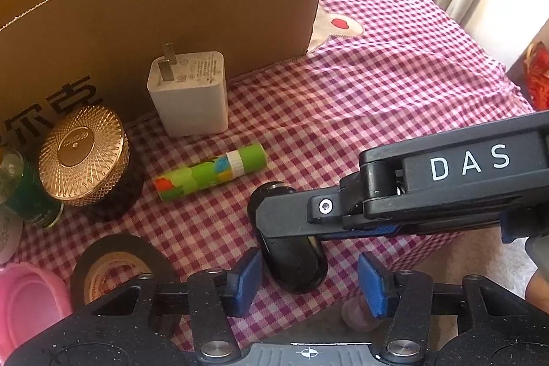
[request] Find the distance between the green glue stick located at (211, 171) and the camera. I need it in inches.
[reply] It's roughly 6.4in from the lens.
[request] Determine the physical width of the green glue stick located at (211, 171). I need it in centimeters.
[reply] 1.4cm wide.
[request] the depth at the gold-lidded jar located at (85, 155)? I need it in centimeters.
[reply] Maybe 12.5cm.
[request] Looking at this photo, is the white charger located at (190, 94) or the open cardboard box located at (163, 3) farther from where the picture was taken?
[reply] Probably the white charger.
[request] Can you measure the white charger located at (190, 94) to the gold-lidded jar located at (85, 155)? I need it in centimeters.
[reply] They're about 6.3cm apart.
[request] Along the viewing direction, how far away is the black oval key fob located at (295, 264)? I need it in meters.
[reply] Around 0.147m.
